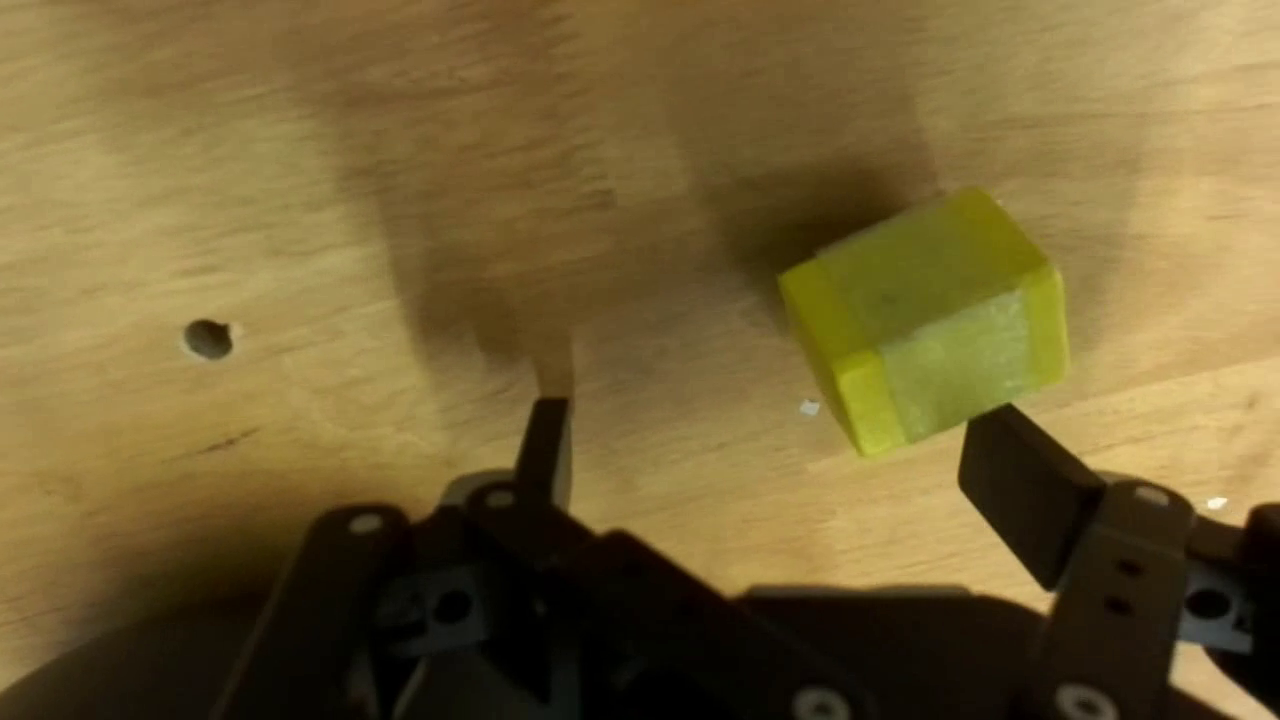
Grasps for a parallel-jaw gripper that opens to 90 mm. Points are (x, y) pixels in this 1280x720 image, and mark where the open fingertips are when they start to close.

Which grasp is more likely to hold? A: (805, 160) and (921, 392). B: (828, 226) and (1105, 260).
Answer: A

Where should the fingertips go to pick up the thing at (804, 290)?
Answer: [[747, 424], [1019, 92]]

